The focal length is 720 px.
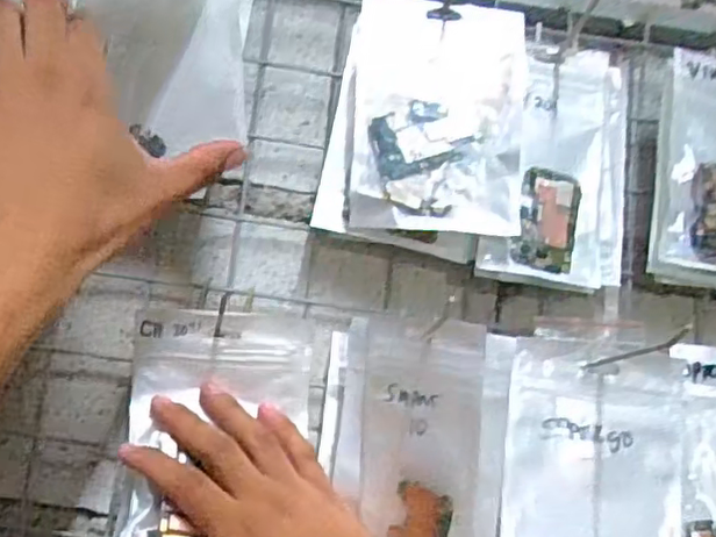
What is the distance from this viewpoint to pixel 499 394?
15.58 inches

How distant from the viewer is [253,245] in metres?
0.496

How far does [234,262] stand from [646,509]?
0.299 meters

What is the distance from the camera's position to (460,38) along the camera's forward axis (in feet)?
1.531

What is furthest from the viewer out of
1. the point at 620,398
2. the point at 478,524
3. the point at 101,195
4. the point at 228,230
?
the point at 228,230

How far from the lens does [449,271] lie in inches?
19.97

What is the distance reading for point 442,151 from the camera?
1.466 ft

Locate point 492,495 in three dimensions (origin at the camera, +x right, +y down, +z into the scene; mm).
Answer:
(74, 125, 399)

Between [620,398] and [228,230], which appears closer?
[620,398]

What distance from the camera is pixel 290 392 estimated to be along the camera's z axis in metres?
0.466

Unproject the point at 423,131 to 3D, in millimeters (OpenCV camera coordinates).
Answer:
(40, -84, 451)

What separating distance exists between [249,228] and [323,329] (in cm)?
8.7

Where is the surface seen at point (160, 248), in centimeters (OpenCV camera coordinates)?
(-13.3, -1.4, 48.4)

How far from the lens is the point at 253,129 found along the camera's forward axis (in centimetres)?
51.1

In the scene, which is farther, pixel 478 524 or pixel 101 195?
pixel 478 524

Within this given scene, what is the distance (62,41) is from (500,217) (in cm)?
26.1

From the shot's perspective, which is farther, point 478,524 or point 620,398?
point 620,398

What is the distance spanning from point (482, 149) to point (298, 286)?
0.152 metres

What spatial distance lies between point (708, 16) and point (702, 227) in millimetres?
174

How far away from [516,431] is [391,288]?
0.416 ft

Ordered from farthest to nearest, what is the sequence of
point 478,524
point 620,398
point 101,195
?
point 620,398 > point 478,524 > point 101,195

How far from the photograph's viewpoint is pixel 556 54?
50.1cm

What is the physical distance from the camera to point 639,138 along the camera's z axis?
1.710 feet
